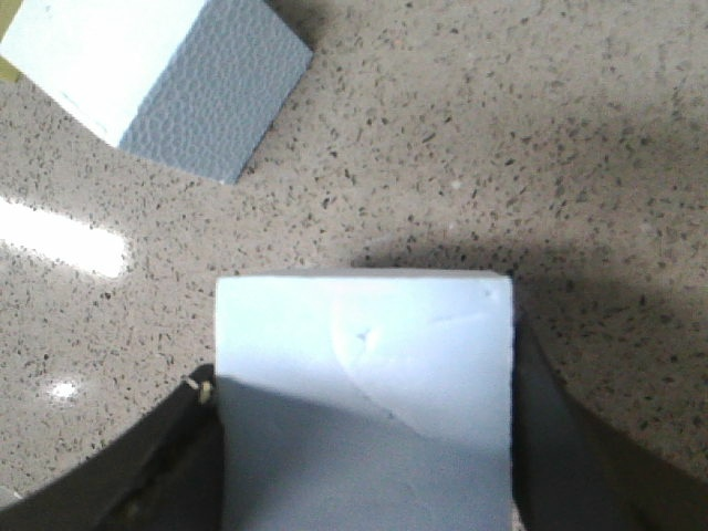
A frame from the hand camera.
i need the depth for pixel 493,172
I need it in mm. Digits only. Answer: 179
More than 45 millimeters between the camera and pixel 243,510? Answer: Yep
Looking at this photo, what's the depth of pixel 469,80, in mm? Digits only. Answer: 183
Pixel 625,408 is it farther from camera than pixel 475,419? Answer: Yep
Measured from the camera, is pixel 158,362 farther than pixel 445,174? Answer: Yep
